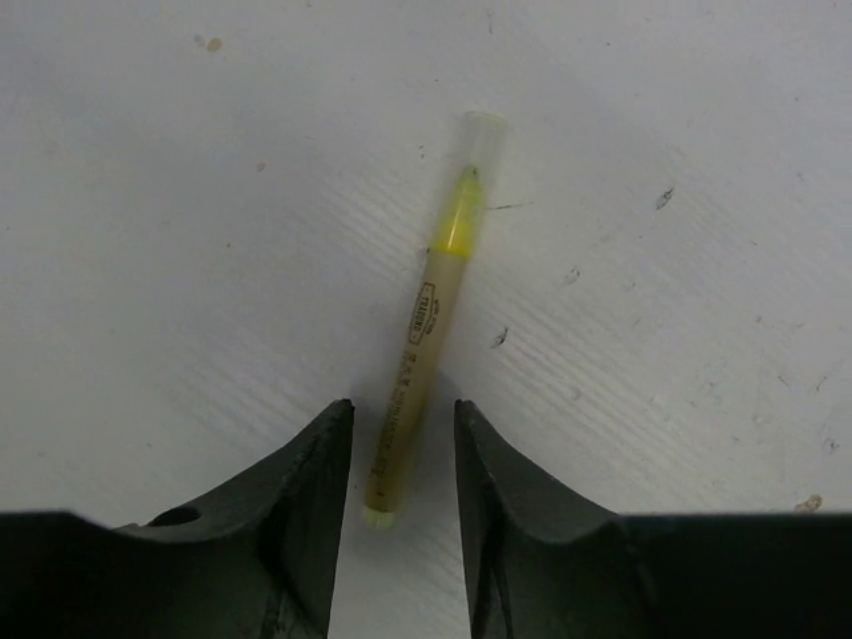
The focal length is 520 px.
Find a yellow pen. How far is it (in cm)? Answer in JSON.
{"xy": [459, 218], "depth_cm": 14.6}
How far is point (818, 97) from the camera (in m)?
0.15
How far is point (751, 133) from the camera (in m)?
0.15
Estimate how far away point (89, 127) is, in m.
0.15
